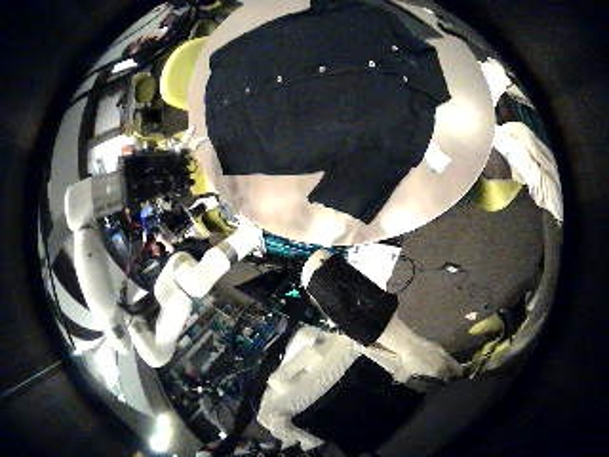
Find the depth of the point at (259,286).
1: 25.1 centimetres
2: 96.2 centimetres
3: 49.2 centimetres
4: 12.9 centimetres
3: 49.2 centimetres
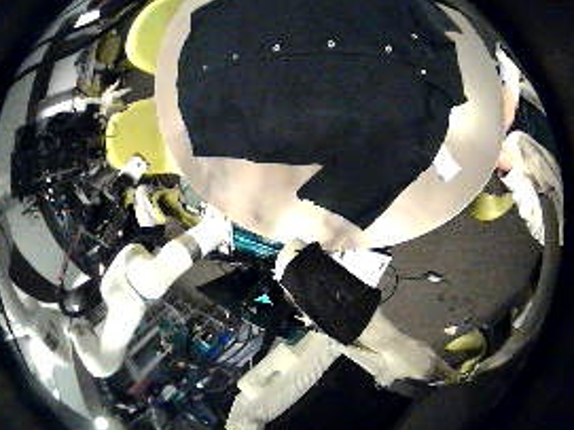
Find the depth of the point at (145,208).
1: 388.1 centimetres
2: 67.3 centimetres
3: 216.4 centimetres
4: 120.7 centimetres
4: 120.7 centimetres
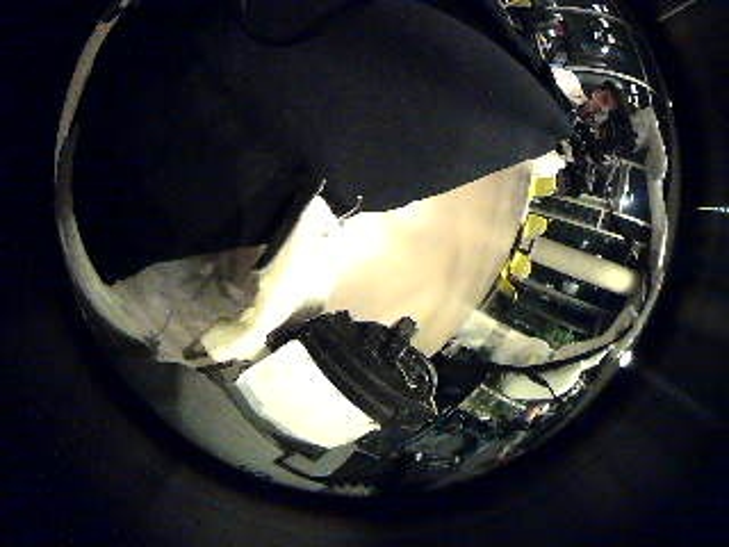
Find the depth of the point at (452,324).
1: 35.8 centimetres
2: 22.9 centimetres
2: 22.9 centimetres
